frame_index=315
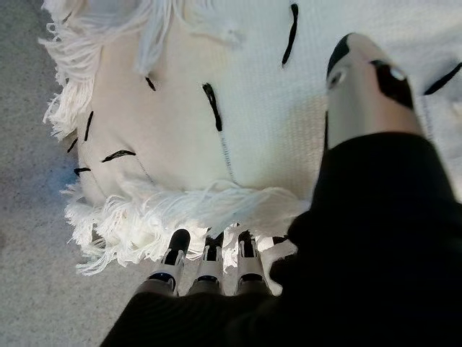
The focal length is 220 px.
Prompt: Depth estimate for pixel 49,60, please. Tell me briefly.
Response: Around 29.1 cm.

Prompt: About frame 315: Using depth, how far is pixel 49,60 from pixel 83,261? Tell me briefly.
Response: I'd say 26.6 cm.

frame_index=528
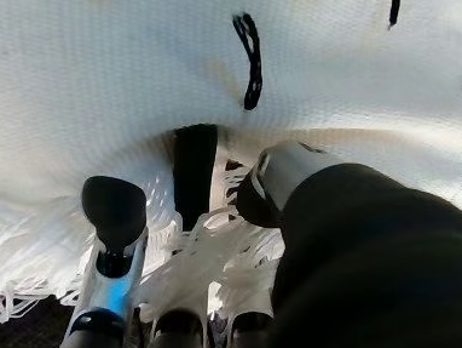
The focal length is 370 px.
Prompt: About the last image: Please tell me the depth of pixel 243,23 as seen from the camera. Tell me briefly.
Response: Close to 10.7 cm.

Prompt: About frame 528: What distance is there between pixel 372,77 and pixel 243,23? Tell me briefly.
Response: Just about 4.6 cm.

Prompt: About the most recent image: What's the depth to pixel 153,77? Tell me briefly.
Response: Estimated at 10.8 cm.

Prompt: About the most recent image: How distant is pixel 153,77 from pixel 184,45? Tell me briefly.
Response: Roughly 1.3 cm in a straight line.

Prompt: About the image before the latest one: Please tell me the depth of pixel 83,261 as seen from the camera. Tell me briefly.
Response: The camera is 28.1 cm from pixel 83,261.

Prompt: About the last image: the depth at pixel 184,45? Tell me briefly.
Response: Estimated at 10.7 cm.

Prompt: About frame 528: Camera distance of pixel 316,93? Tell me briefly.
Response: The camera is 11.5 cm from pixel 316,93.

